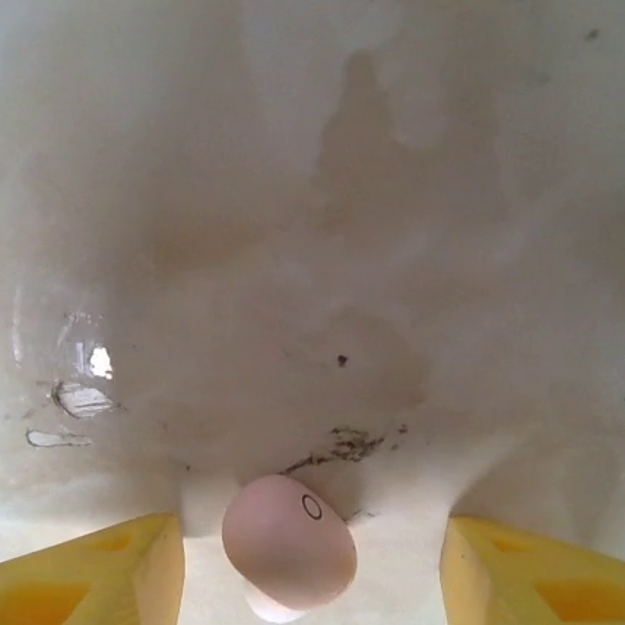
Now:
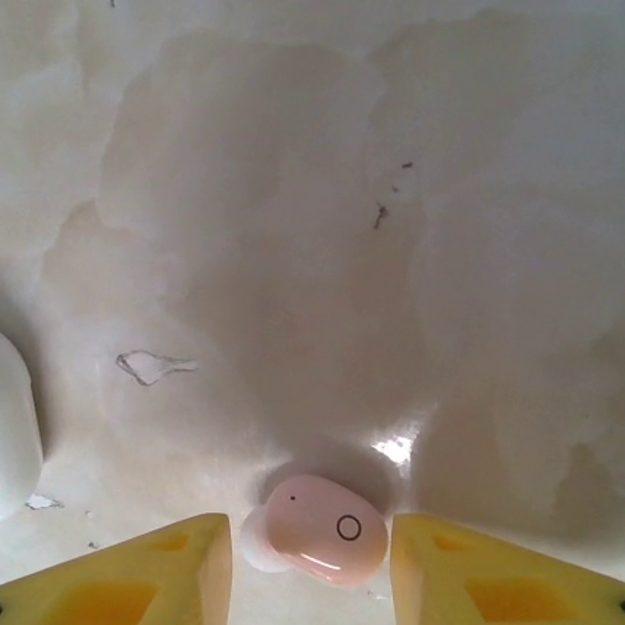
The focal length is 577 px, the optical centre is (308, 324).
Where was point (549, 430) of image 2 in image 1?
[319, 24]
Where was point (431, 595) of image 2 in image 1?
on the gripper
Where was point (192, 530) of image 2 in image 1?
on the gripper
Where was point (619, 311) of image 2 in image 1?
out of view
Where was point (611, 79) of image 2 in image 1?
out of view
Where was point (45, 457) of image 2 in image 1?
out of view
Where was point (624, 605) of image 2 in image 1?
on the gripper
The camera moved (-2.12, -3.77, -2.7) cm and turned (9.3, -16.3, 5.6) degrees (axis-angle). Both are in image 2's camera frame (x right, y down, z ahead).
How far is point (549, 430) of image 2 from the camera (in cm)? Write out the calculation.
Same point in image 1: (319, 24)
Lens distortion: small
With the camera's turn undone = (319, 24) rotated by (-9.3, 16.3, -5.6) degrees = (457, 118)
Shift in y = 118 - 430 = -312 px
Pixels from centre = 118 - 324 = -206 px
Depth = (focal length * move down - pixels from centre * move ahead) / shift = (577 * (-3.77) - (-206) * (-2.7)) / (-312) = (-2175.29 - 556.2) / (-312) = -2731.49 / (-312) = 8.8 cm
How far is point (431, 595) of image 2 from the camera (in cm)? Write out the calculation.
Same point in image 1: it moves with the camera, so can't triangulate
Depth ≈ 6.6 cm
